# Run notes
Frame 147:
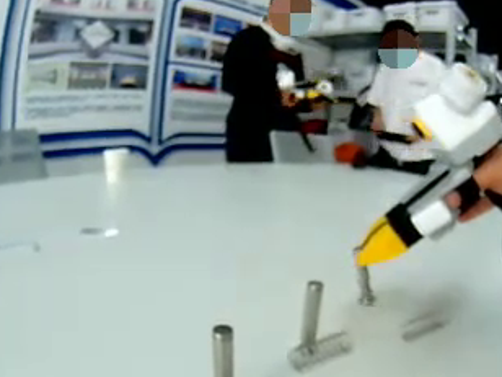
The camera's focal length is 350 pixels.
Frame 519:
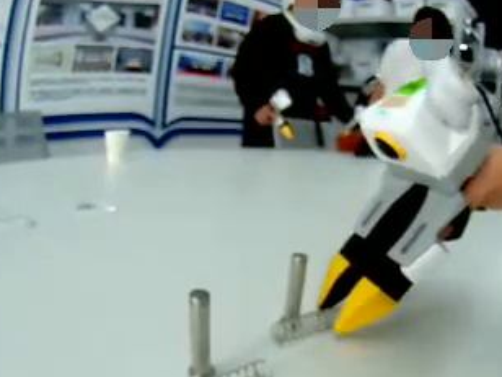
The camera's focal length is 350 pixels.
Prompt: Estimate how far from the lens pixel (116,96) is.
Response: 2.10 m

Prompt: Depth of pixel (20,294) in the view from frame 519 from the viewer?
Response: 0.25 m

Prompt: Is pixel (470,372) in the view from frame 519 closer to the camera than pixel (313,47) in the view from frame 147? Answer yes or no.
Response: yes

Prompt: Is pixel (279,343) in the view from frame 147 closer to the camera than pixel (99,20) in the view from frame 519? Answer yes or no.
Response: yes

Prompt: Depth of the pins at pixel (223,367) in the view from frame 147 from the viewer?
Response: 0.17 m

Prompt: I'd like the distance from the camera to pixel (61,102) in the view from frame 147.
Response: 1.86 m

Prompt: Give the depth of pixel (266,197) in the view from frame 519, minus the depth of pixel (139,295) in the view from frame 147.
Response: 0.31 m

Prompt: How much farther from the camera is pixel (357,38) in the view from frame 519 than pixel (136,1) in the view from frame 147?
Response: 0.92 m

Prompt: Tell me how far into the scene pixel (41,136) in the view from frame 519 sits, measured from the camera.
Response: 1.66 m

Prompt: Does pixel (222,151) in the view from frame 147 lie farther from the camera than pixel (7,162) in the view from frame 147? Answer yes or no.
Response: yes

